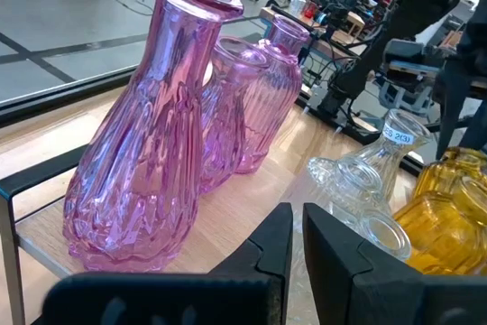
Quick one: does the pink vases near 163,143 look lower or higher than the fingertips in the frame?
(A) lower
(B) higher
(B)

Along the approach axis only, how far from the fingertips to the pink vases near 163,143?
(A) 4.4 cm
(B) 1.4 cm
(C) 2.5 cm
(C)

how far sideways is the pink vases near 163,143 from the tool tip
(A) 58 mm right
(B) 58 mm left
(B)

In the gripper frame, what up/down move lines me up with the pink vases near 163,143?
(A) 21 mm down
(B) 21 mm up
(B)

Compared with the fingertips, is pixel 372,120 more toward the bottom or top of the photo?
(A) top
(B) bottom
(A)

